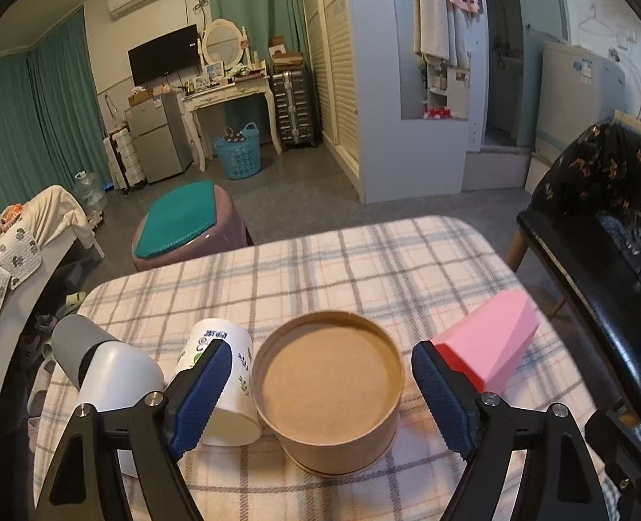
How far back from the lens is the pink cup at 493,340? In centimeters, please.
Around 14.2 centimeters.
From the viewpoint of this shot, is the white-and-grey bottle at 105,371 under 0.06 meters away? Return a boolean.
False
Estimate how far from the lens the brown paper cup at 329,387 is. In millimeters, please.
Around 115 millimeters.
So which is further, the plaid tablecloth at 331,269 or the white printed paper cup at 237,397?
The plaid tablecloth.
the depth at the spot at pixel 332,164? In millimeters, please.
Around 1900 millimeters.
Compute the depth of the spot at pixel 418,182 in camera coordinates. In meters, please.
Around 1.357 meters.
